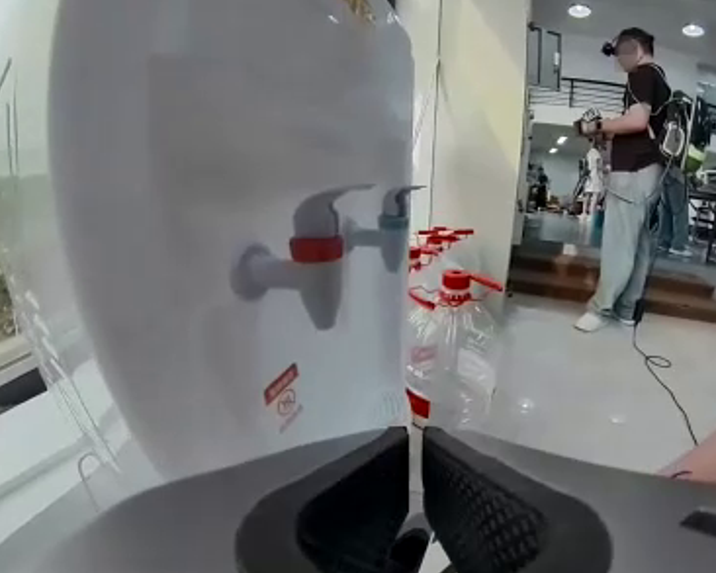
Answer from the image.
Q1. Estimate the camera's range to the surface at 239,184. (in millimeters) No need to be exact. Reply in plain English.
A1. Roughly 136 mm.

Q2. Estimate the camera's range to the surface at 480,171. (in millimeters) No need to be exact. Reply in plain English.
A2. Roughly 1246 mm.

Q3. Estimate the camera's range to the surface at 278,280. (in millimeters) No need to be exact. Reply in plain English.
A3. Roughly 155 mm.

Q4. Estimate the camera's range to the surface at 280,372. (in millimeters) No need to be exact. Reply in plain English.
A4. Roughly 187 mm.

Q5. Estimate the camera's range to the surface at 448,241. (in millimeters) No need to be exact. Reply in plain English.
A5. Roughly 1024 mm.

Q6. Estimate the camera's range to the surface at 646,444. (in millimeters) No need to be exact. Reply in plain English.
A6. Roughly 633 mm.

